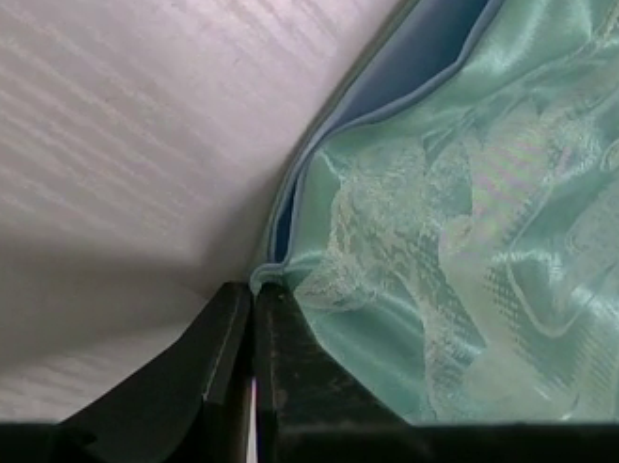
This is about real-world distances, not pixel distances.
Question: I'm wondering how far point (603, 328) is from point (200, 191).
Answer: 17.1 cm

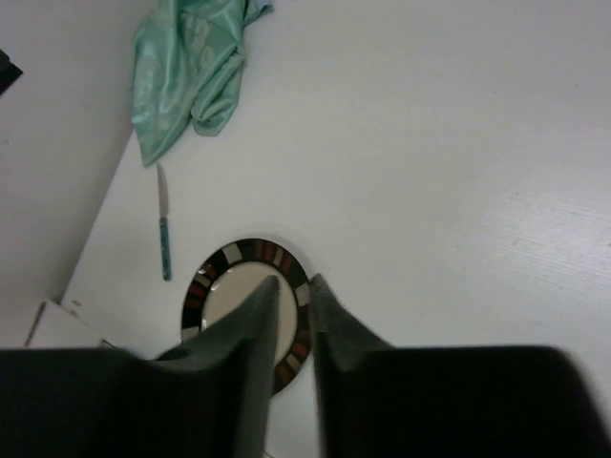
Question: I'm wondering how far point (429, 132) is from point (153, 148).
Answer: 49.9 cm

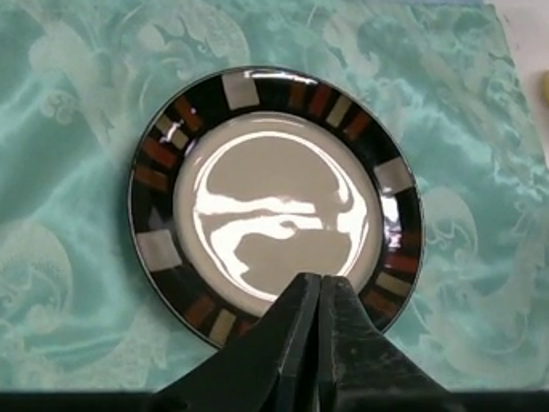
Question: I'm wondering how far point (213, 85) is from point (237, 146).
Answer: 4.7 cm

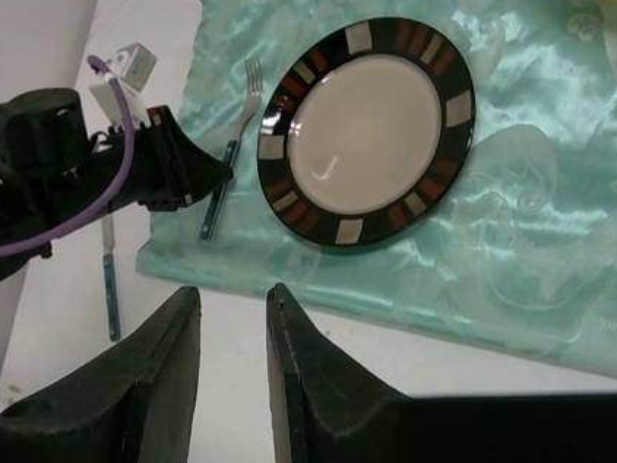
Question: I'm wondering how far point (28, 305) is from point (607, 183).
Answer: 74.2 cm

